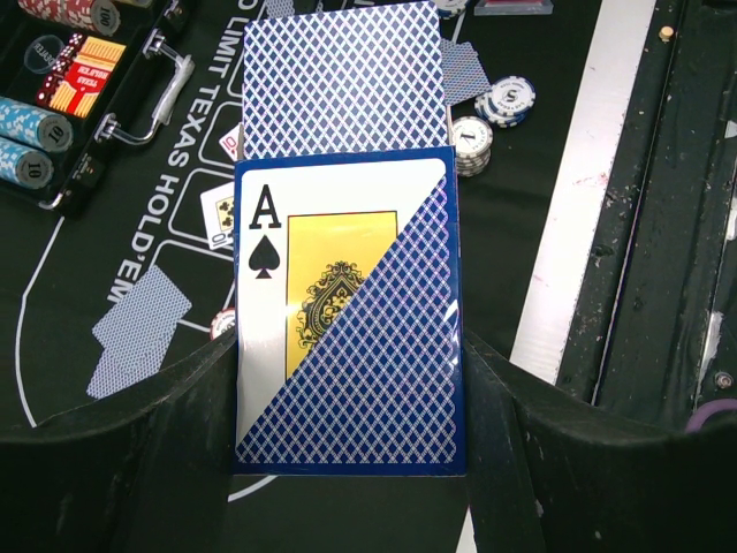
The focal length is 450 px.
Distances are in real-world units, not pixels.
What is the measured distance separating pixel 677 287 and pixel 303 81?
33.6 centimetres

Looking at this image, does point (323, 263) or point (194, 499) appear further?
point (323, 263)

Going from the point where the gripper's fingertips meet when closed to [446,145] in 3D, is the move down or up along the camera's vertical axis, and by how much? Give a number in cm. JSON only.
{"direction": "up", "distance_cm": 5.8}

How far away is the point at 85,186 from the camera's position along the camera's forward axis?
0.452 metres

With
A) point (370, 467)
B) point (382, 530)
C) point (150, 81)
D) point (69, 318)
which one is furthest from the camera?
point (150, 81)

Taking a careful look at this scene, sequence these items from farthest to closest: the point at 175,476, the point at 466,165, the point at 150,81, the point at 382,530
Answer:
the point at 150,81
the point at 466,165
the point at 382,530
the point at 175,476

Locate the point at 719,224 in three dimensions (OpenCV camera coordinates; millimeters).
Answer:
(273, -45, 350)

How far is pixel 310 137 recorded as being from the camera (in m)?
0.136

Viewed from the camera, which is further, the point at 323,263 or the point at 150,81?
the point at 150,81

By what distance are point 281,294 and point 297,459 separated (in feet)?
0.147

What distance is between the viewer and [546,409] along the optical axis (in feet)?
0.257

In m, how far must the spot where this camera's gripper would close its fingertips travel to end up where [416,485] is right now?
0.240

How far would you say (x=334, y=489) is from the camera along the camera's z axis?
0.353 m

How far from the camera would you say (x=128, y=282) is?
0.435m

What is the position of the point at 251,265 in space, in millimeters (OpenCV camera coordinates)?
(-34, -5, 128)

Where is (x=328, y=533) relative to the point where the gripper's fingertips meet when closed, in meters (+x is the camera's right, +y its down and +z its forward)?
(-0.027, 0.176, 0.197)

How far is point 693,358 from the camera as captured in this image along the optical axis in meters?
0.329

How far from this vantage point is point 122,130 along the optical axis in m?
0.452

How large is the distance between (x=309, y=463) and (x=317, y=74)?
11.5 centimetres

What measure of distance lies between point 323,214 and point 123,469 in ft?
0.283

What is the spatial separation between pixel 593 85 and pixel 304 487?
42.4 cm

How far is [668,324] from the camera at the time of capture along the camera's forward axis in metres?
0.340

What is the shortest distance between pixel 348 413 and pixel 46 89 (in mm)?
557

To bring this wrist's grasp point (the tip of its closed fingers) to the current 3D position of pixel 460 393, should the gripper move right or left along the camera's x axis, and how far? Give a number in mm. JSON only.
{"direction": "right", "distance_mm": 24}

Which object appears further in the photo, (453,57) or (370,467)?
(453,57)

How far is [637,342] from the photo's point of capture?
341 millimetres

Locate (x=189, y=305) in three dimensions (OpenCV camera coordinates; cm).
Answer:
(-16.9, 2.2, 41.7)
